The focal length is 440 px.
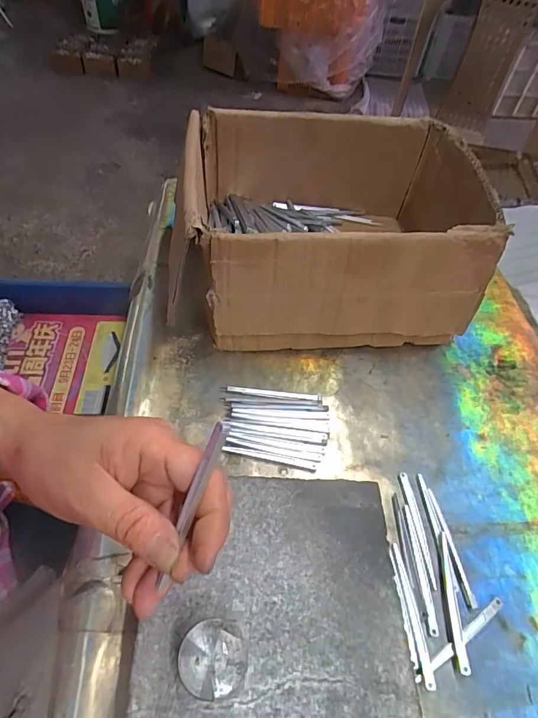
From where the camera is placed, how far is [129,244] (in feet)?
4.12

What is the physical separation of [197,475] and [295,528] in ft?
0.34

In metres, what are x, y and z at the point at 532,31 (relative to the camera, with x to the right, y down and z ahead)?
(1.113, -1.383, 1.840)

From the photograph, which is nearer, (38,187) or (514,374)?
(514,374)

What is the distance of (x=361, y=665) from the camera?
0.24 m

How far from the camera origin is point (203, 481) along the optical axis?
213mm

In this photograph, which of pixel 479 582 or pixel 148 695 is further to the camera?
pixel 479 582

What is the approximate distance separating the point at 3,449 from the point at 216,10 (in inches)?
76.71

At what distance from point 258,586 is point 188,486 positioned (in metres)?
0.09

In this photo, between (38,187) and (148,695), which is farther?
(38,187)

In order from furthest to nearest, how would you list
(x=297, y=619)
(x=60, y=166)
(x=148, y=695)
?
(x=60, y=166)
(x=297, y=619)
(x=148, y=695)

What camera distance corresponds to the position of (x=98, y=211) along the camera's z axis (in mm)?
1284

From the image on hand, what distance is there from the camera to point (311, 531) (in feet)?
0.93

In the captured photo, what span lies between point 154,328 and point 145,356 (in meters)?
0.04

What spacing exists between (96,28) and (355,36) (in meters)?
1.11

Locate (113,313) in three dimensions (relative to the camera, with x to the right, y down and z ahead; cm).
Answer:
(-28.2, -8.3, 79.1)

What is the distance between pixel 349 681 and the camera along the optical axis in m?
0.23

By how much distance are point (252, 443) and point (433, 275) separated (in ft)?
0.70

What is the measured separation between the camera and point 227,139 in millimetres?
486

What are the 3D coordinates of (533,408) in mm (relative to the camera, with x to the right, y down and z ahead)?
(259, 49, 427)

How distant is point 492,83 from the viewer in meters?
1.05

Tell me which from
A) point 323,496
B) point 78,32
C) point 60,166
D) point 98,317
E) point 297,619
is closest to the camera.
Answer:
point 297,619

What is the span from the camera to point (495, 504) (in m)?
0.36
